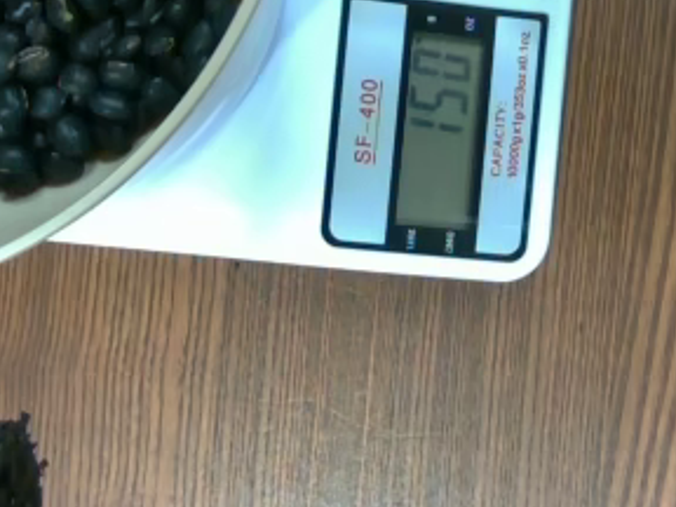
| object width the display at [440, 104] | 1.9 cm |
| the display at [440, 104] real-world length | 5.2 cm |
